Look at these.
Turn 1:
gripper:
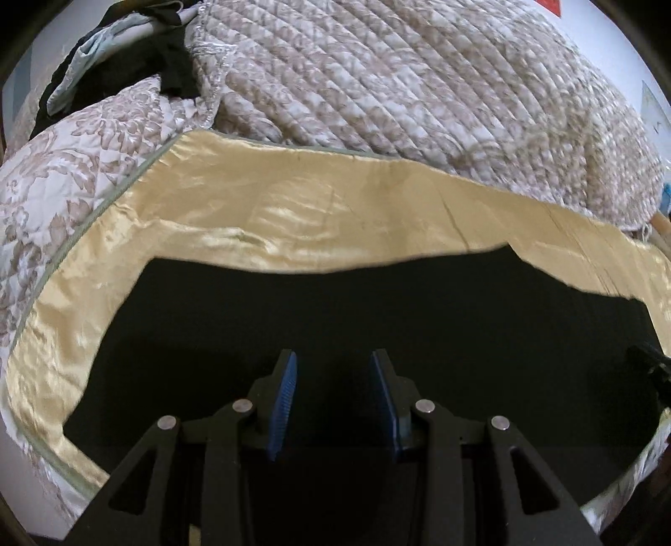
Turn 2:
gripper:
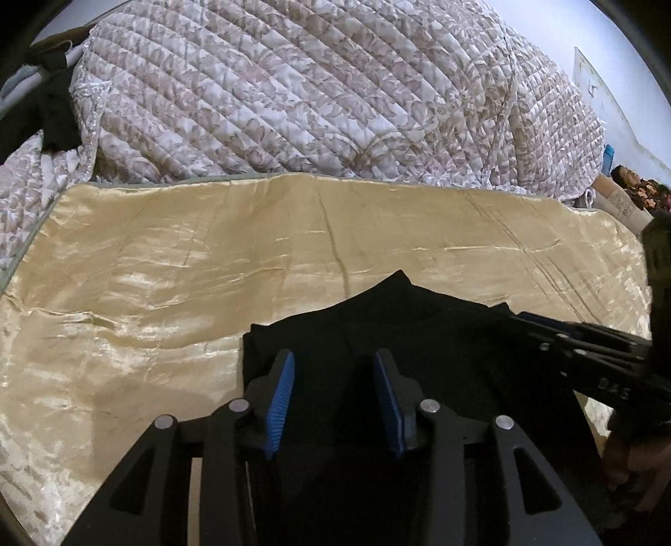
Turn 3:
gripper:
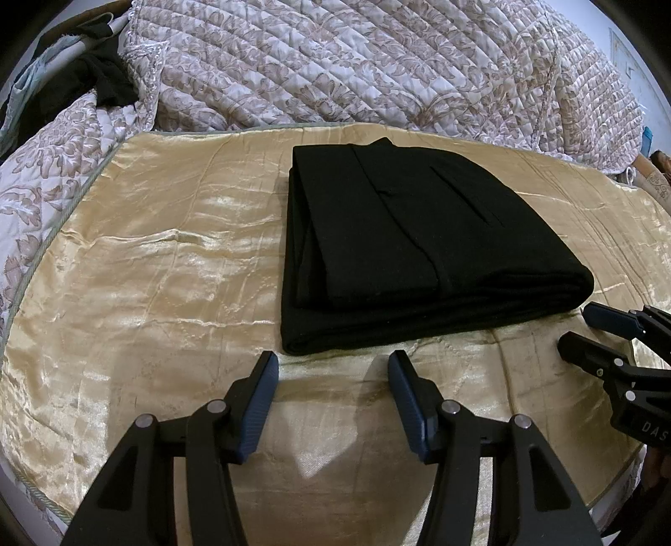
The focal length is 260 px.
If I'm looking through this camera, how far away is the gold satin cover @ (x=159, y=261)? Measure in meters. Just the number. 0.164
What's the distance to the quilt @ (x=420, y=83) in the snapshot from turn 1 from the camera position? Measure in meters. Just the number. 0.325
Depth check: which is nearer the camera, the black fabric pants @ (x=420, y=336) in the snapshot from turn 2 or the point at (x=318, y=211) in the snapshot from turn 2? black fabric pants @ (x=420, y=336) in the snapshot from turn 2
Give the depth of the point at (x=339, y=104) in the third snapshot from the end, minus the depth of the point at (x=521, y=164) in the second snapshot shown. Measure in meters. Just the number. -0.074
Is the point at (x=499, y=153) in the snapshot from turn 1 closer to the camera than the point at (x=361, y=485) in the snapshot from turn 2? nope
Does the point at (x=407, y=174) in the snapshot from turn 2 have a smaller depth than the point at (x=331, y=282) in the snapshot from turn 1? nope
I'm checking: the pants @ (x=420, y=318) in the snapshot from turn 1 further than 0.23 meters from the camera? nope
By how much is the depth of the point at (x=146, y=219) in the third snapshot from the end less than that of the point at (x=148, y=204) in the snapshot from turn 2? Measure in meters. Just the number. 0.051
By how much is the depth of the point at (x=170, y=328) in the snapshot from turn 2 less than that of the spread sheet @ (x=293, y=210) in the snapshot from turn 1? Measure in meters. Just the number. 0.094
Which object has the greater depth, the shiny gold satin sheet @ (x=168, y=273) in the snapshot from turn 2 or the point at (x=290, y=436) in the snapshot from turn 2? shiny gold satin sheet @ (x=168, y=273) in the snapshot from turn 2
